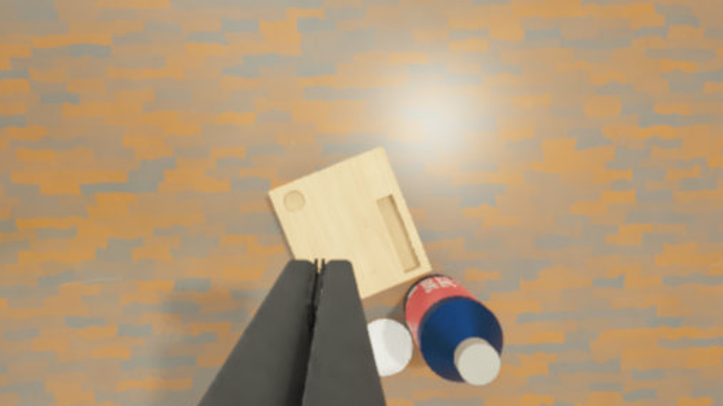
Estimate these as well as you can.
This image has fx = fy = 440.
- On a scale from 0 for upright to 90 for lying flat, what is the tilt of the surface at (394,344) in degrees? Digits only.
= 90
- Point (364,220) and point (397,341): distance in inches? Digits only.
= 5
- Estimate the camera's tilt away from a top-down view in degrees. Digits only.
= 2
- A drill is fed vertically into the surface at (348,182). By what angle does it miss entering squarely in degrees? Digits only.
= 0
